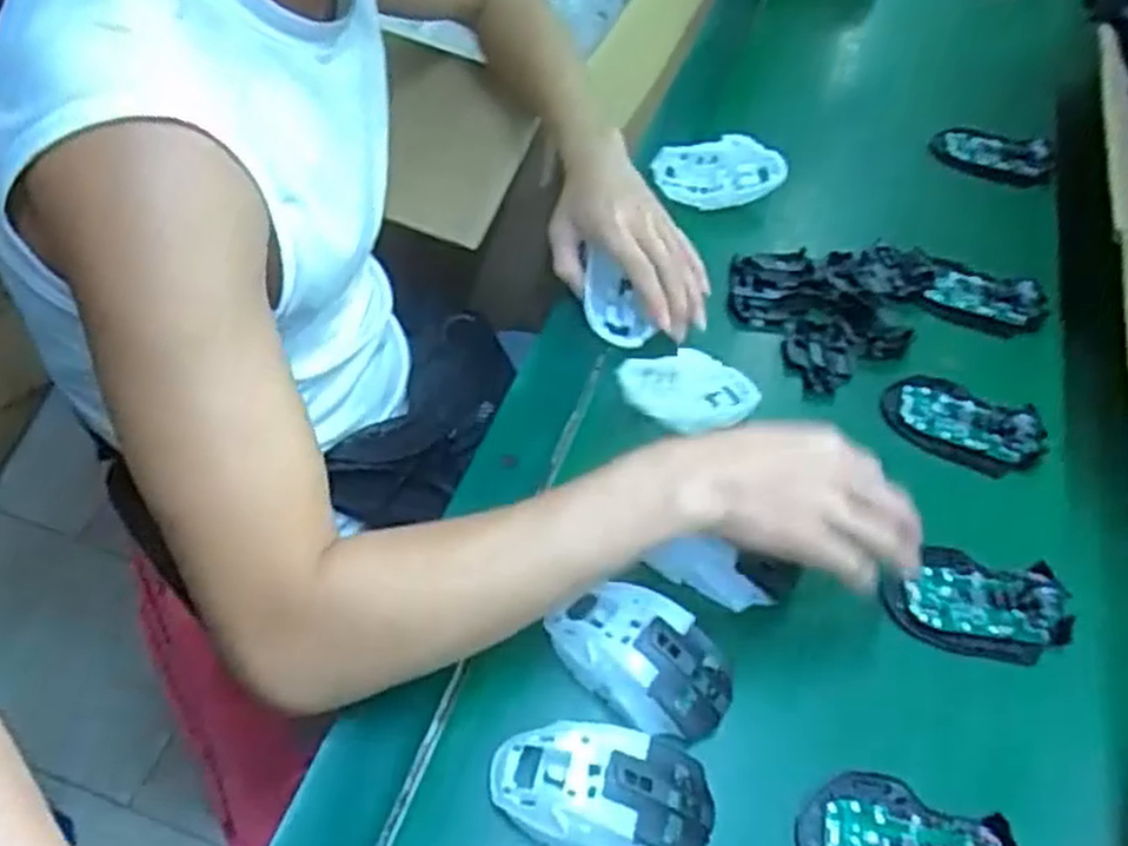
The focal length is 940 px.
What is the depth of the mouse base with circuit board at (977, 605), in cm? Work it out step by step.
Edge pixels: (880, 591), (1074, 620)
Physical size ~ 12.6 cm
Size in the image = sqrt((1074 - 880)**2 + (620 - 591)**2) = 196 px
Depth = focal length * physical size / size in the image = 940 * 12.6 / 196 = 60.4 cm
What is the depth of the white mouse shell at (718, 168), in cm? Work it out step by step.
Edge pixels: (655, 185), (786, 160)
Physical size ~ 11.7 cm
Size in the image = sqrt((786 - 655)**2 + (185 - 160)**2) = 133 px
Depth = focal length * physical size / size in the image = 940 * 11.7 / 133 = 82.7 cm
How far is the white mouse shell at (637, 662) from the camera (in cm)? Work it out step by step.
Edge pixels: (559, 609), (711, 735)
Physical size ~ 11.5 cm
Size in the image = sqrt((711 - 559)**2 + (735 - 609)**2) = 197 px
Depth = focal length * physical size / size in the image = 940 * 11.5 / 197 = 54.9 cm
